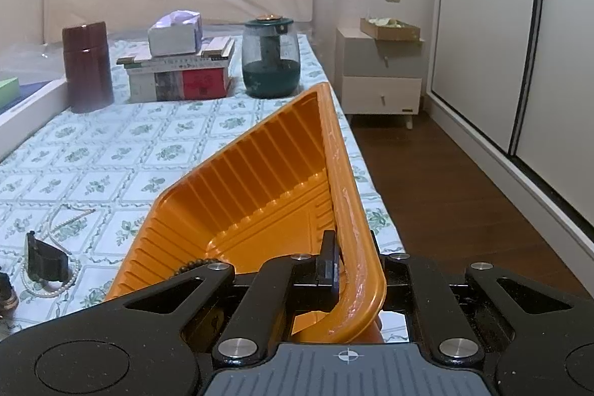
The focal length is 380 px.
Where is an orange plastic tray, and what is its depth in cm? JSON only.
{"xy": [265, 196], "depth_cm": 35.2}
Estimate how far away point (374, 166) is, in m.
1.651
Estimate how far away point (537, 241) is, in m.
1.182
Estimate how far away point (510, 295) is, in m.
0.074
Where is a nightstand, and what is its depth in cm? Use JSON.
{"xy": [377, 76], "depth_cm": 185.3}
